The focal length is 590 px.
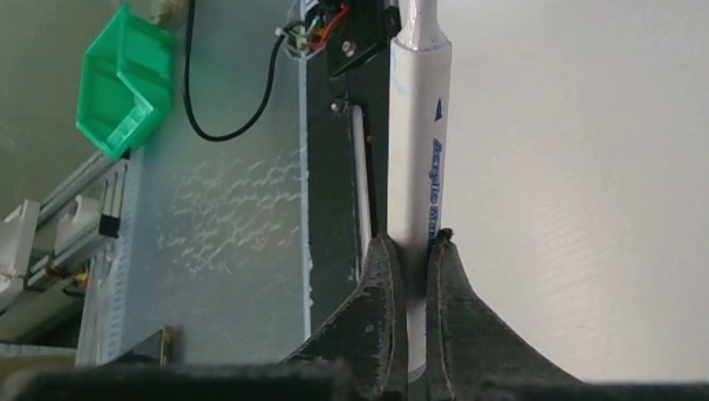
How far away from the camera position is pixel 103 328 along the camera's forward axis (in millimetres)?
778

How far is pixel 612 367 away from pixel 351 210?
0.818 feet

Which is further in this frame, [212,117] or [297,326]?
[212,117]

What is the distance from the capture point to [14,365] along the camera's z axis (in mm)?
1024

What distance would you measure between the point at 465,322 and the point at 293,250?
451 millimetres

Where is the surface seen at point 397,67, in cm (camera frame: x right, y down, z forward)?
(0.9, -2.7, 12.0)

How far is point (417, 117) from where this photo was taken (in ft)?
0.397

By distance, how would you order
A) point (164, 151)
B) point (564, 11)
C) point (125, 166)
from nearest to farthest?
1. point (564, 11)
2. point (164, 151)
3. point (125, 166)

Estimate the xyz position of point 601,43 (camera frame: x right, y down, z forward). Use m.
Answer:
(0.160, -0.102, 0.365)

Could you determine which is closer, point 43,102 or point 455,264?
point 455,264

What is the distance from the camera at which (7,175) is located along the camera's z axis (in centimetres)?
184.1

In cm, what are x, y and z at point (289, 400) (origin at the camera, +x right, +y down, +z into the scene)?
(-0.4, 1.1, 3.4)

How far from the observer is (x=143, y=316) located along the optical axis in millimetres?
707

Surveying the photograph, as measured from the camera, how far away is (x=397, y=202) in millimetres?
131

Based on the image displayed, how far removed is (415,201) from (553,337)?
24.6 centimetres

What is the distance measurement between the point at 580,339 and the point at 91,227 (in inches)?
27.87

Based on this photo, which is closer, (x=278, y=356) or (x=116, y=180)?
(x=278, y=356)

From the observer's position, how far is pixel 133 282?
0.755 meters

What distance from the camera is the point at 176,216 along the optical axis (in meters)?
0.721

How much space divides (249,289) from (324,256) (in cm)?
10.6

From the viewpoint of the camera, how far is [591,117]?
357 mm

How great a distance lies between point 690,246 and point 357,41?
0.349 metres

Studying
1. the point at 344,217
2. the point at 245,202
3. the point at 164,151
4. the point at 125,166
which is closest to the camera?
the point at 344,217
